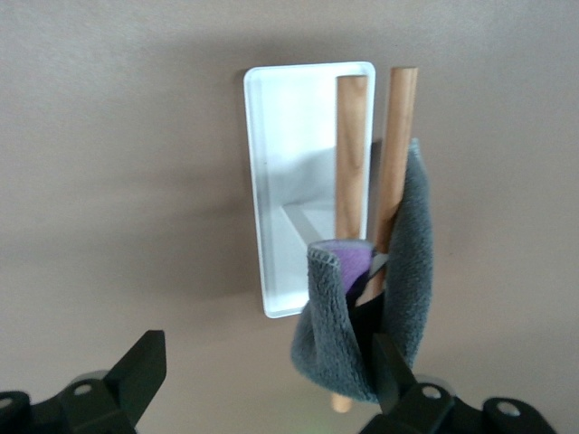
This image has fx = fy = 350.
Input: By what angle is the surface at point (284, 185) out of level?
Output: Approximately 0°
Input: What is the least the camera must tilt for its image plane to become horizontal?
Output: Approximately 28°
